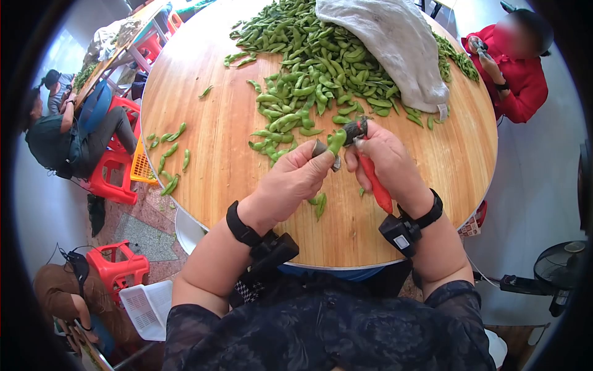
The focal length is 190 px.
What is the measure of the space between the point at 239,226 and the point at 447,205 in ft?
1.254

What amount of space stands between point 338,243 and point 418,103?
1.057ft

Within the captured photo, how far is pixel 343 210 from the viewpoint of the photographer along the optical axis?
0.980 ft

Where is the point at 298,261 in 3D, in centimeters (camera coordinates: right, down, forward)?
(-0.8, 11.7, 28.5)

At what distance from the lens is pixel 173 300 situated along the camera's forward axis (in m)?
0.204

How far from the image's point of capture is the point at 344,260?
286 millimetres

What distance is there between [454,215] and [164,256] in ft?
5.031

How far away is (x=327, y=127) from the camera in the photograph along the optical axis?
0.321 meters

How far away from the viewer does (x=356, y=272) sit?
0.413m

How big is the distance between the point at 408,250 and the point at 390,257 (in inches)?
2.54

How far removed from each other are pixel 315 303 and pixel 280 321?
0.062 m

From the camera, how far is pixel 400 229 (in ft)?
0.718

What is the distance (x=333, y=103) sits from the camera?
0.327m

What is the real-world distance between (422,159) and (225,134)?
0.380 m

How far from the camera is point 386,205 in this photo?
24.4cm

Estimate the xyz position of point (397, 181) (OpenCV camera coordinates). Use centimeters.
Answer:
(10.5, -0.7, 19.5)

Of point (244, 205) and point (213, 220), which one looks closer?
point (244, 205)

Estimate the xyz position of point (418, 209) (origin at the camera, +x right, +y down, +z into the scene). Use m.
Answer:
(0.146, 0.028, 0.209)

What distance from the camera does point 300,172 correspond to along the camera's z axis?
0.213 m

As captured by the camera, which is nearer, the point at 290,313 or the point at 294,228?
the point at 290,313

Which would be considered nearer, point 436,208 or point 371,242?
point 436,208
